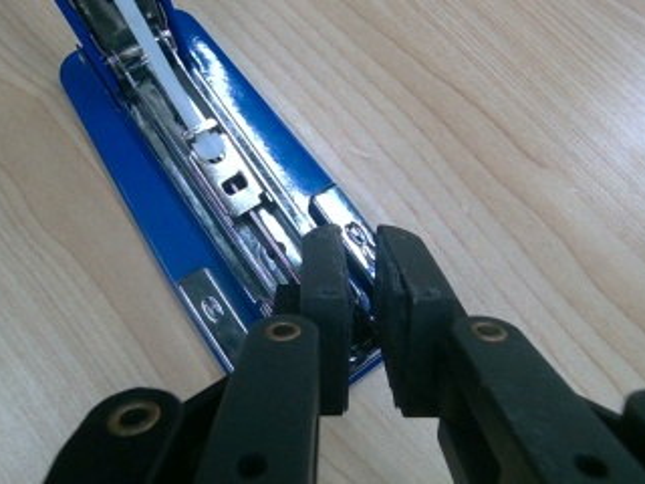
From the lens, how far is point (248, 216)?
0.389ft

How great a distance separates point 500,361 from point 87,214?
0.412 ft

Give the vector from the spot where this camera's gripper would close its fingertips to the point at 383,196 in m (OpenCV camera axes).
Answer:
(0.011, -0.021, 0.033)

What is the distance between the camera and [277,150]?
0.430ft

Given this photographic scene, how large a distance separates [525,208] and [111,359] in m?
0.14

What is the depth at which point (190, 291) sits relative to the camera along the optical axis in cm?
12.8

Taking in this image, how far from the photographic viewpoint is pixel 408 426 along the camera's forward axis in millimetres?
127

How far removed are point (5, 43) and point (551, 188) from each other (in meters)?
0.19

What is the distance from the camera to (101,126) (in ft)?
0.44

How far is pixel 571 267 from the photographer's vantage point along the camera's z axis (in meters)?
0.14

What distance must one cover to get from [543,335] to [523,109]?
0.08 m

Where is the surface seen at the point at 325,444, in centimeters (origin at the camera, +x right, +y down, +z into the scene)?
(0.1, 5.7, 12.3)

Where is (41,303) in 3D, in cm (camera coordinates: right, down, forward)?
(-8.2, 1.8, 12.8)

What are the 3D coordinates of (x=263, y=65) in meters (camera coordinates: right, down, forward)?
(-0.021, -0.062, 0.154)

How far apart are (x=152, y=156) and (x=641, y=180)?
165 millimetres

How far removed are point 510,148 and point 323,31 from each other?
0.08 metres

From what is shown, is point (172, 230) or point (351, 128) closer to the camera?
point (172, 230)

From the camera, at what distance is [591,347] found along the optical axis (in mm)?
137

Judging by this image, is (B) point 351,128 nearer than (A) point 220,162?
No

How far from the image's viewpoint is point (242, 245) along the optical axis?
0.384ft

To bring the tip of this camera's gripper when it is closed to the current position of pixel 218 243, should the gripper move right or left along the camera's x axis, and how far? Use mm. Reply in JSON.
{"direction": "left", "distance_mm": 37}

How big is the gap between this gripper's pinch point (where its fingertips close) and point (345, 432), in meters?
0.05

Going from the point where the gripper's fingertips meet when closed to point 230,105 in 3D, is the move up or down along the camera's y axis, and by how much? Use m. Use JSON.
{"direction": "up", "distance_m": 0.049}

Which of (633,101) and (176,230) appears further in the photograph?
(633,101)

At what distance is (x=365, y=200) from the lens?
14.4 centimetres
